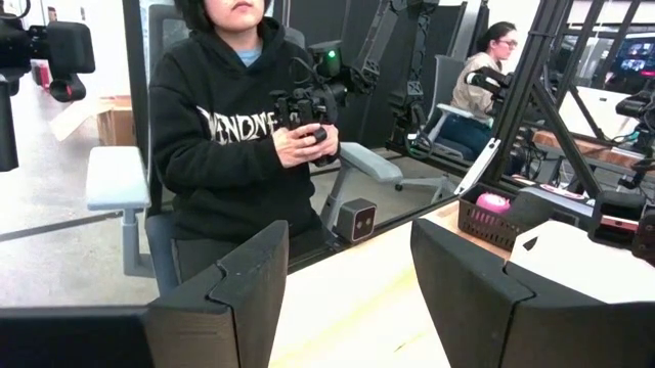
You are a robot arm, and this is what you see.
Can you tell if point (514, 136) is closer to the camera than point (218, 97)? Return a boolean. False
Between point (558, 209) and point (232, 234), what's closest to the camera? Point (558, 209) is closer.
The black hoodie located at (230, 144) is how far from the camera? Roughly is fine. I'd say 0.59 metres.
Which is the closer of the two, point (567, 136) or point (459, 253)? Point (459, 253), it seems.
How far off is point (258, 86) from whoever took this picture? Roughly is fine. 0.61 metres from the camera.
